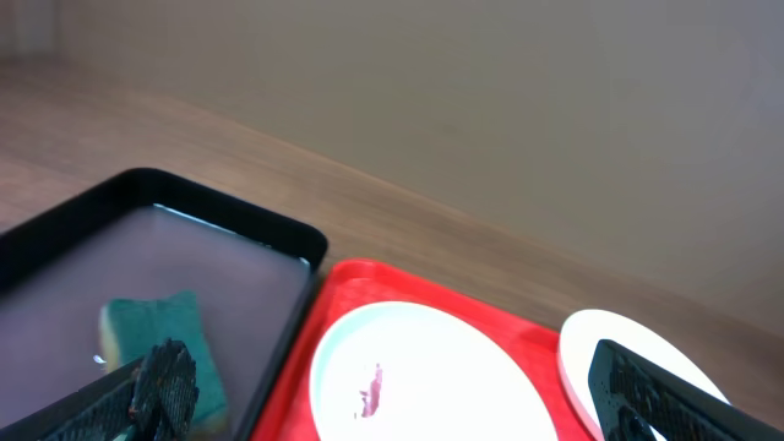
Prompt: Were the sponge moved across to the gripper's other side, would it appear right of the gripper in the image? Return JSON.
Response: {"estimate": "yes"}

Prompt: Would turning the camera to the right make the sponge drift toward the edge of the frame? Return JSON.
Response: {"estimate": "yes"}

